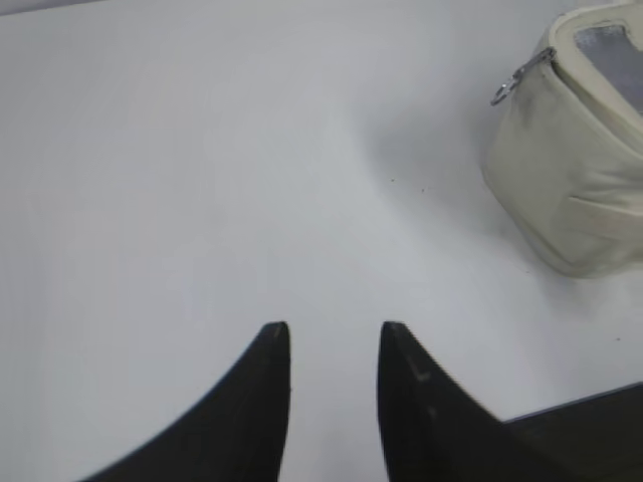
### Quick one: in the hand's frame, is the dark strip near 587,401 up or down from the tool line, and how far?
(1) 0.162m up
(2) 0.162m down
2

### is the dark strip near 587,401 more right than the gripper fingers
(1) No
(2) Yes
2

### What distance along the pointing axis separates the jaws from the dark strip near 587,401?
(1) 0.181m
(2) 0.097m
1

